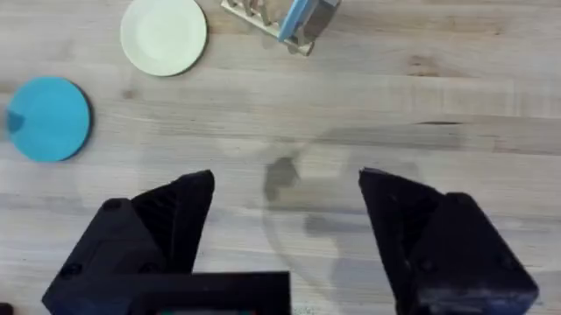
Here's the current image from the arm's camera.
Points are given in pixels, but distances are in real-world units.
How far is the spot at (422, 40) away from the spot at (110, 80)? About 0.410 metres.
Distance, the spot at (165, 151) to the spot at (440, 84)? About 0.364 metres.
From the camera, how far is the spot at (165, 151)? About 0.425 metres.
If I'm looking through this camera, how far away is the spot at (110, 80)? About 0.430 metres.
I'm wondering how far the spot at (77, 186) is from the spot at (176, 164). About 0.141 metres.
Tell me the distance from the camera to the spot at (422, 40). About 0.402 metres.
